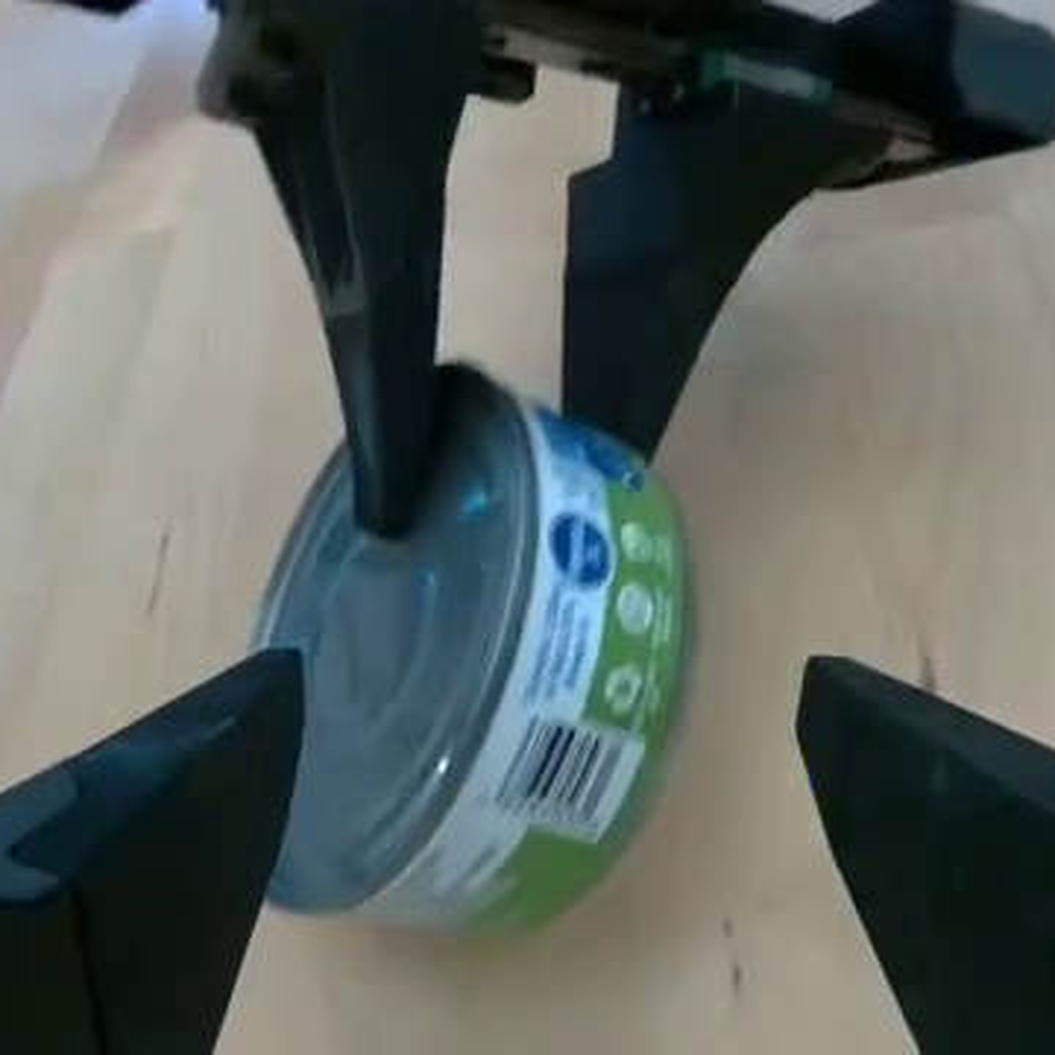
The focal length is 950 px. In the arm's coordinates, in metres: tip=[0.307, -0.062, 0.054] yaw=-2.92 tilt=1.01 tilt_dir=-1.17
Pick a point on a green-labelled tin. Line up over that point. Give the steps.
Green-labelled tin: at (487, 631)
Where the gripper would land: (575, 746)
Offset right in the image: about -0.009 m
Offset up in the image: about 0.012 m
Image right, in the arm's axes = (cos(yaw), sin(yaw)) = (cos(-2.92), sin(-2.92)) = (-0.976, -0.220)
Image up, in the arm's axes = (-sin(yaw), cos(yaw)) = (0.220, -0.976)
Move = offset right * image right + offset up * image up = -0.009 * (-0.976, -0.220) + 0.012 * (0.220, -0.976) = (0.011, -0.010) m
Goal = tip + move = (0.307, -0.062) + (0.011, -0.010) = (0.318, -0.072) m
Length of the move = sqrt(0.011^2 + (-0.010)^2) = 0.015 m
Already lined up (within 0.02 m)? 0.015 < 0.02, so yes
